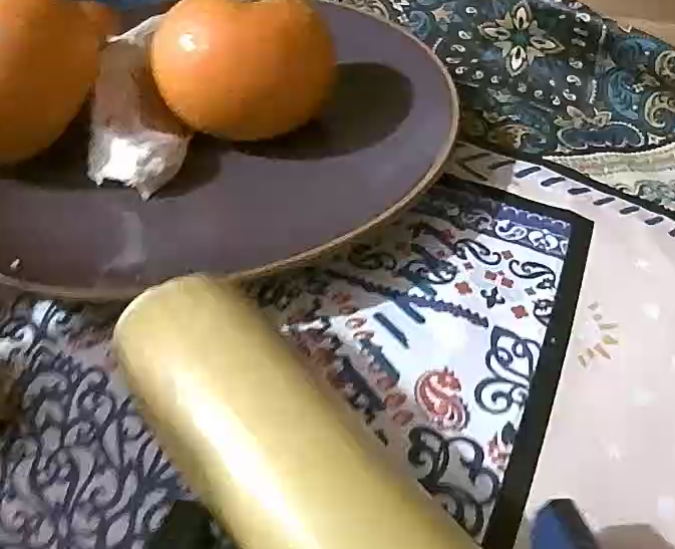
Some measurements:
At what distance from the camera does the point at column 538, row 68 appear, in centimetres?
27.1 centimetres.
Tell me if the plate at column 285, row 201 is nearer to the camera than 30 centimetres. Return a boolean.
True
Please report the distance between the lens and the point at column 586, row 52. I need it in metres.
0.253 metres.
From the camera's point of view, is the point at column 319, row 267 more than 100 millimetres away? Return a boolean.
True
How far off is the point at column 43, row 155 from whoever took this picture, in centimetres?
20.7 centimetres.
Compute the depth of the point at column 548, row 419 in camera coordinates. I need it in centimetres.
14.7 centimetres.
